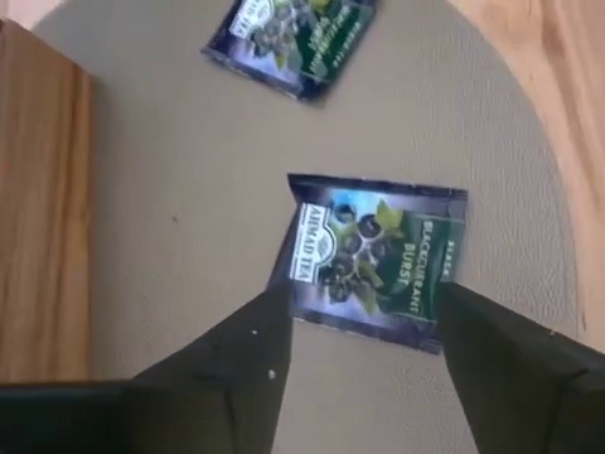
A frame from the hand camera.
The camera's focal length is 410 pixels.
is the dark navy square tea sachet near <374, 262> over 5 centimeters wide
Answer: Yes.
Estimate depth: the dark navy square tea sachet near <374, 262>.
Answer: Around 16.9 centimeters.
